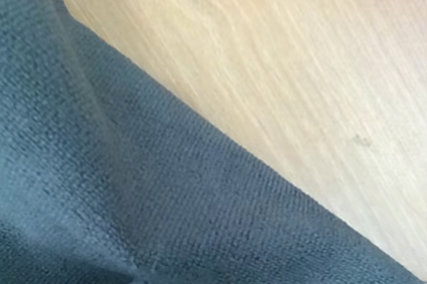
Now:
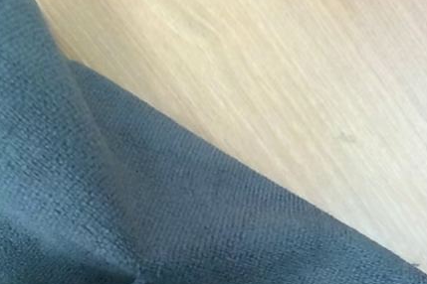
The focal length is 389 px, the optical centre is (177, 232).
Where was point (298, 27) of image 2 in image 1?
[316, 11]
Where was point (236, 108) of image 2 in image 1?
[242, 100]
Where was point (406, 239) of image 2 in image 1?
[416, 255]
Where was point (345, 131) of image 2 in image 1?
[360, 133]
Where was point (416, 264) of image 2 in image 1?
[426, 281]
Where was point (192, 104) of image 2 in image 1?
[193, 92]
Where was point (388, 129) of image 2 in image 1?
[407, 134]
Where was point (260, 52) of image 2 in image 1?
[272, 37]
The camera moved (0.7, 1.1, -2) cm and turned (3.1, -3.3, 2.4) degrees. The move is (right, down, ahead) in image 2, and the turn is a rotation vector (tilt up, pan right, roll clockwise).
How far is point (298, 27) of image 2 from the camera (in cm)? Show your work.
In image 1: (316, 11)
Lens distortion: small
With the camera's turn undone = (316, 11) rotated by (-3.1, 3.3, -2.4) degrees = (328, 28)
Shift in x = 328 − 298 = 30 px
Pixels from centre = 328 − 177 = 151 px
Depth = (focal length × move right − pixels from centre × move ahead) ÷ shift = (389 × 0.7 − 151 × (-2)) ÷ 30 = (272.3 − (-302)) ÷ 30 = 574.3 ÷ 30 = 19.1 cm
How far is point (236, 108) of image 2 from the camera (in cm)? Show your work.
In image 1: (242, 100)
Lens distortion: small
With the camera's turn undone = (242, 100) rotated by (-3.1, 3.3, -2.4) degrees = (259, 119)
Shift in x = 259 − 236 = 23 px
Pixels from centre = 259 − 177 = 82 px
Depth = (focal length × move right − pixels from centre × move ahead) ÷ shift = (389 × 0.7 − 82 × (-2)) ÷ 23 = (272.3 − (-164)) ÷ 23 = 436.3 ÷ 23 = 19.0 cm
